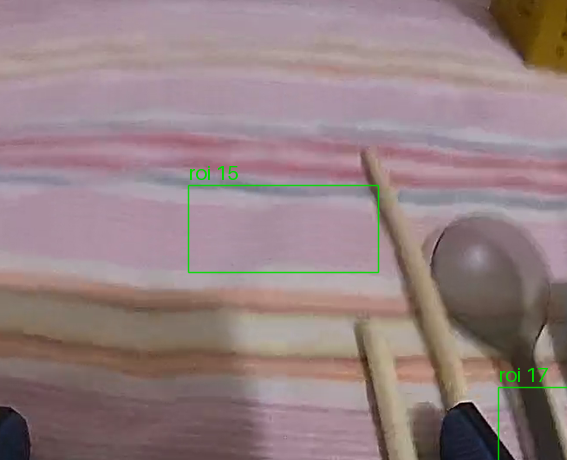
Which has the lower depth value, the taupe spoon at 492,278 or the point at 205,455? point at 205,455
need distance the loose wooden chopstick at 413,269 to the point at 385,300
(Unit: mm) 13
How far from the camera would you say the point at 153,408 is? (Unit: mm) 118
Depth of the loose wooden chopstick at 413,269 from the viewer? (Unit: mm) 147
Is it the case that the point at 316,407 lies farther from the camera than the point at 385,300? No
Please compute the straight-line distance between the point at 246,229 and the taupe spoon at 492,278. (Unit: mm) 72
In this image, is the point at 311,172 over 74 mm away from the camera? Yes
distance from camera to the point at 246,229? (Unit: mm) 157
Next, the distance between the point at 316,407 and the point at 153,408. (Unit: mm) 38
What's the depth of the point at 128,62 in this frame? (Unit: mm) 220
